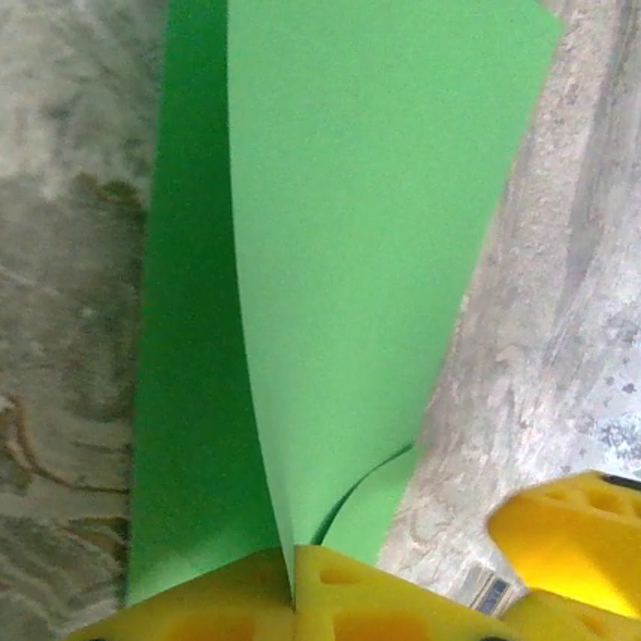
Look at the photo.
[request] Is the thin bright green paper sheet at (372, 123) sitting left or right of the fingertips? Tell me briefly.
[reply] Right, judging by the image.
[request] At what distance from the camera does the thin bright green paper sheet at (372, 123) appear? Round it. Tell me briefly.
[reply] The camera is 3 in from the thin bright green paper sheet at (372, 123).
